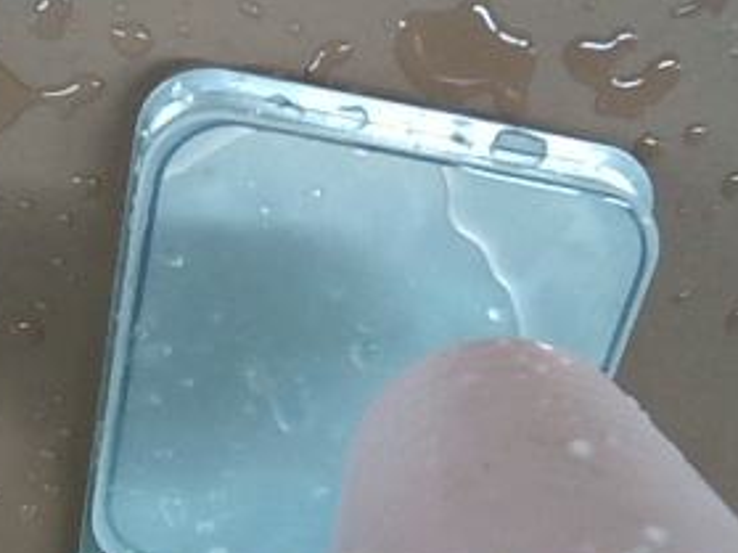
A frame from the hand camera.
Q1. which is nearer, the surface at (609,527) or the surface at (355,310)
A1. surface at (609,527)

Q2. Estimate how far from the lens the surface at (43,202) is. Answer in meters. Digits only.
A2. 0.297

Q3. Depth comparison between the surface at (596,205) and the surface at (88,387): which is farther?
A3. surface at (88,387)

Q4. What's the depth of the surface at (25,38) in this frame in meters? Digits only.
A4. 0.278

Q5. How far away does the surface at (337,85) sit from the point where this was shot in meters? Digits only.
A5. 0.292

